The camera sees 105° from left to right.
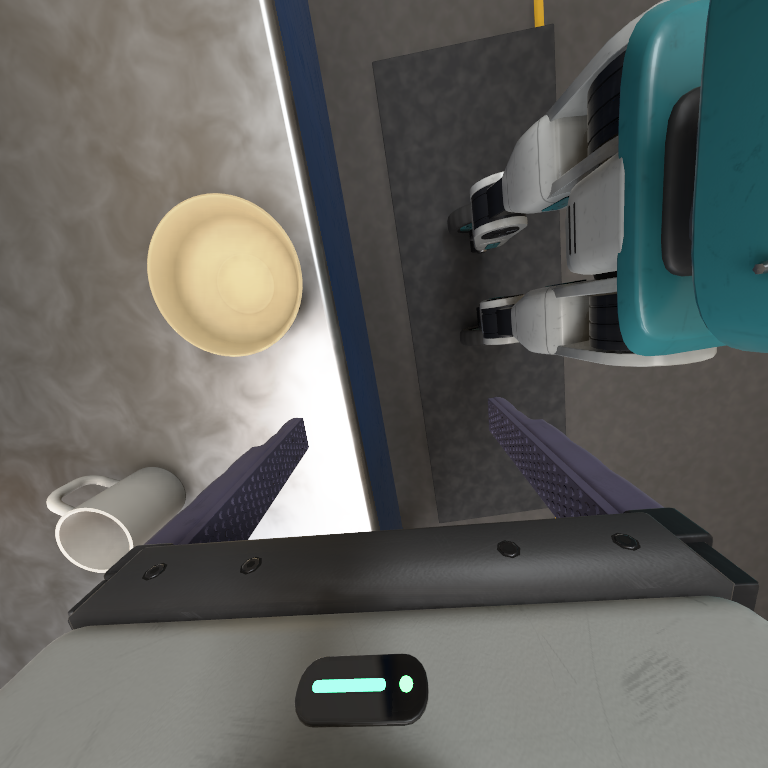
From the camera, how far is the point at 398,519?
99.2cm

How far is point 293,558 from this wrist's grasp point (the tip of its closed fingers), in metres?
0.14

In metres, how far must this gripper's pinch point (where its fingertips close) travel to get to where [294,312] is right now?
0.16

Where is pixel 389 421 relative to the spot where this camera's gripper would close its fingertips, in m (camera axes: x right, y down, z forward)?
(0.016, 0.135, 1.063)

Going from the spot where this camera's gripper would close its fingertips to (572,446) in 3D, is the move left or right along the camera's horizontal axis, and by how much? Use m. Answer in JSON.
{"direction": "right", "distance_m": 0.071}

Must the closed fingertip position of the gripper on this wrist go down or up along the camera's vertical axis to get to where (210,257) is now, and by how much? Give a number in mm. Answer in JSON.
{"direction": "up", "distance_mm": 165}

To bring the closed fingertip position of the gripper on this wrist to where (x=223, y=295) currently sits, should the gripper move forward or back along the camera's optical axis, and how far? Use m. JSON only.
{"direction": "forward", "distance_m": 0.122}

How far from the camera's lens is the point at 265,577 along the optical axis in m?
0.06

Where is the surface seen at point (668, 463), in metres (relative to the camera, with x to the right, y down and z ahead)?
(1.277, 0.357, 1.309)

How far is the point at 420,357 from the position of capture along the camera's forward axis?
1191mm

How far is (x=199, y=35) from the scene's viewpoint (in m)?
0.28

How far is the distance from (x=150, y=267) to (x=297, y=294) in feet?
0.46

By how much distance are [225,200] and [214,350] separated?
0.463ft

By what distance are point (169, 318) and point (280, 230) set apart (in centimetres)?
14.3

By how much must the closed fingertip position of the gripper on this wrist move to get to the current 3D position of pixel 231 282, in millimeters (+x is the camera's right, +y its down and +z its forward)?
(-178, -141, 119)

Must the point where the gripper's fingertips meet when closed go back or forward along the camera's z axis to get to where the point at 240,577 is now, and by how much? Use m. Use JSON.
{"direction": "back", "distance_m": 0.141}

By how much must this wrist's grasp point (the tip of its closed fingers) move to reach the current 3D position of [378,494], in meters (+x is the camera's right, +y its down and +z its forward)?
(-0.018, 0.182, 0.348)

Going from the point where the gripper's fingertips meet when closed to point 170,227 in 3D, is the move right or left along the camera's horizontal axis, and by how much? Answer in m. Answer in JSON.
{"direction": "left", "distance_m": 0.212}

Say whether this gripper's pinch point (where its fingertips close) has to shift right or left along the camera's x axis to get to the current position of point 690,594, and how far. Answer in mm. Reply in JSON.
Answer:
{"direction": "right", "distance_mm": 46}

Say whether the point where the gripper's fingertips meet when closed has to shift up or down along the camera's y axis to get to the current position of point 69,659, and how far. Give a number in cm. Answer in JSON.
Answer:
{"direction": "down", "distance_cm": 2.0}
